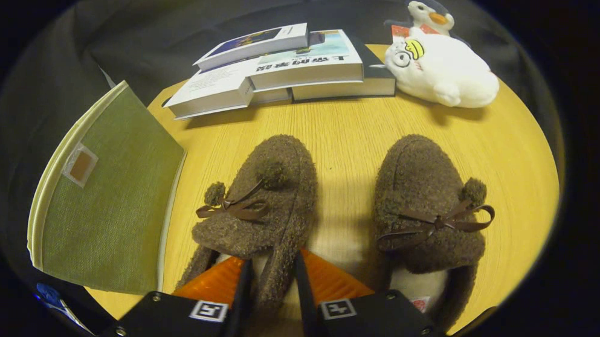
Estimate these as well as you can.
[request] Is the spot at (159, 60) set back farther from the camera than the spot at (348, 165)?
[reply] yep
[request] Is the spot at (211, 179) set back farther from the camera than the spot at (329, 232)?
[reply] yep
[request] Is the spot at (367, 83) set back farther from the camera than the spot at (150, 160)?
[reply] yep
